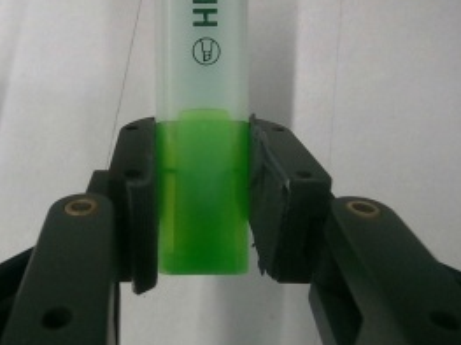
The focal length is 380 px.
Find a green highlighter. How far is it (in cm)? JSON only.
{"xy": [202, 2], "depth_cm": 9.0}
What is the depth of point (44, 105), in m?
0.18
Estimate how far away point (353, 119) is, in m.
0.15
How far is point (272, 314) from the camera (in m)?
0.14
